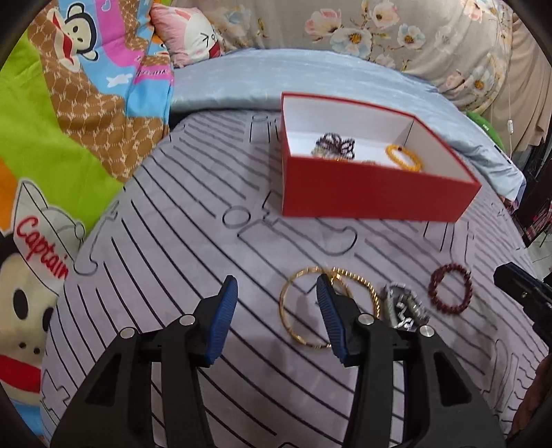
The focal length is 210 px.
straight-line distance pixel column 136, row 160 to pixel column 164, row 92 (millimeters) = 161
Euclidean pixel column 410, row 309–pixel column 284, row 266 (millimeters) = 108
Euclidean pixel column 188, row 318–pixel column 322, row 160 (millimeters) = 130
depth at pixel column 136, row 160 (millimeters) = 297
pixel column 164, row 92 depth value (millimeters) = 328
closer to viewer pixel column 284, row 266 vs pixel column 257, row 357 = pixel column 257, row 357
